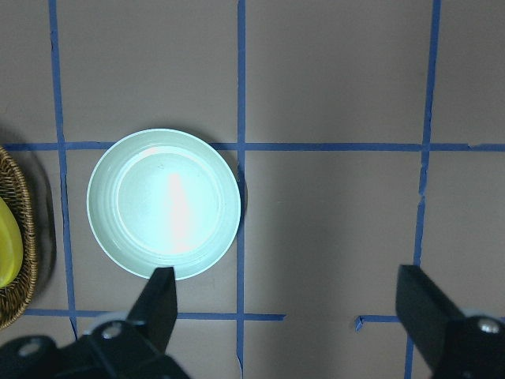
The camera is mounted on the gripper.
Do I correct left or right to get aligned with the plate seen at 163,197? Left.
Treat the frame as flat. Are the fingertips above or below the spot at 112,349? Above.
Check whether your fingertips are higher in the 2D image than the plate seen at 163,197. No.
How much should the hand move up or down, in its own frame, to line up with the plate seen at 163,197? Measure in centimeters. Down by 4.2 centimetres.
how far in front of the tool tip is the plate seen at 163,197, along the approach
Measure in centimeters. 32.5 centimetres.
